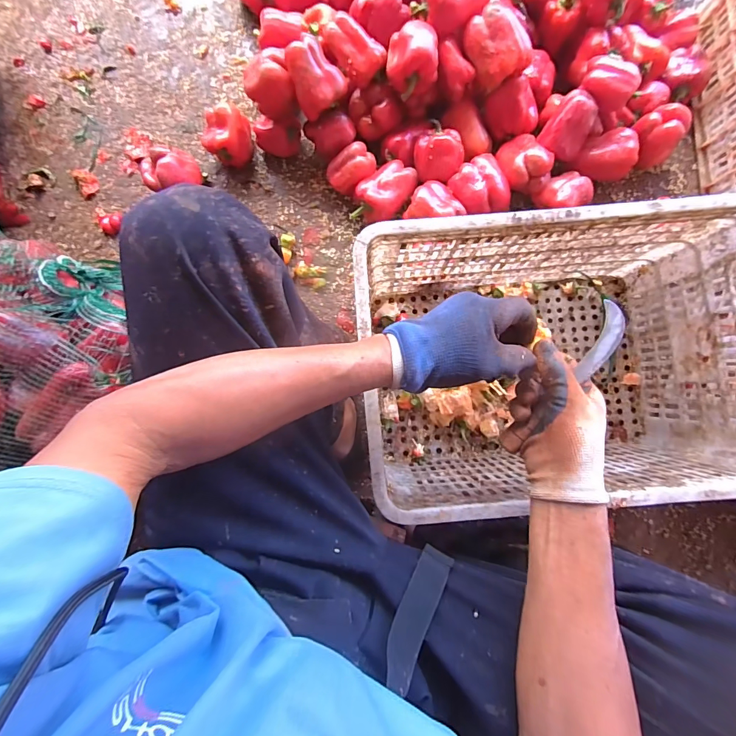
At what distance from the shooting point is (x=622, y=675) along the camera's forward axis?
0.323m

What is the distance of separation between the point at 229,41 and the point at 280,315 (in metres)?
0.789

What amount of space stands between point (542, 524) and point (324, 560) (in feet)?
0.695

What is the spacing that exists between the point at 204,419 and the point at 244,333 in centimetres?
9.0

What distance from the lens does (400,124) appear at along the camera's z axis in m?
0.690

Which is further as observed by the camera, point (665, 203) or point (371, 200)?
point (371, 200)

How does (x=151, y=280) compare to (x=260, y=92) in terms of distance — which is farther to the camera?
(x=260, y=92)

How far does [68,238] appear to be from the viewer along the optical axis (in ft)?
2.688

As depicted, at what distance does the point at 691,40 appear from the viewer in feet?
2.249

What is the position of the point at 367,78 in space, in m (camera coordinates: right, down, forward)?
(0.000, -0.494, 0.644)

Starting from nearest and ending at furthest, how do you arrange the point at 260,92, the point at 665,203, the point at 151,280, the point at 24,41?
1. the point at 151,280
2. the point at 665,203
3. the point at 260,92
4. the point at 24,41

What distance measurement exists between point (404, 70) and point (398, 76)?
0.049 ft

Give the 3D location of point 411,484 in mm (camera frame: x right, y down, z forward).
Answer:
(62, 165, 562)

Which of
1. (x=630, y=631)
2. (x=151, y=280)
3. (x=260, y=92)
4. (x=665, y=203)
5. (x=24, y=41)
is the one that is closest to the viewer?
(x=151, y=280)

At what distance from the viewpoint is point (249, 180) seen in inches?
30.54

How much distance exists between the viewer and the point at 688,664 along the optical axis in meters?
0.335

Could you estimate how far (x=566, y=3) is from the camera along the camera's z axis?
651 millimetres

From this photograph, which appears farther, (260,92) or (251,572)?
(260,92)

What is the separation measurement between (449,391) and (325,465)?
0.329 metres

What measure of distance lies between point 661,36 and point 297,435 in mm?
953

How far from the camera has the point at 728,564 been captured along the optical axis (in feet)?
2.187

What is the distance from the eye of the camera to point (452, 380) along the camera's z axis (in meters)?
0.361

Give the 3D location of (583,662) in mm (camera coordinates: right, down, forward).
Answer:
(173, 236, 323)
